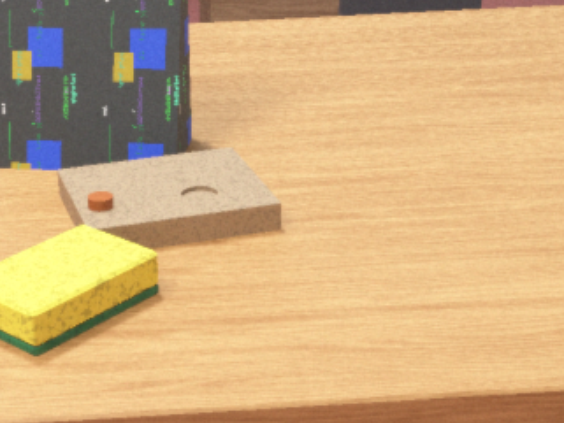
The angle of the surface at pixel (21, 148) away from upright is 20°.
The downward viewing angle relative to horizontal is 24°.
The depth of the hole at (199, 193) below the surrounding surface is 0.003 m.
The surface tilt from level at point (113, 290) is 90°.
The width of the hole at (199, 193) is 0.025 m.
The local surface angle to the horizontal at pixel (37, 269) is 0°.
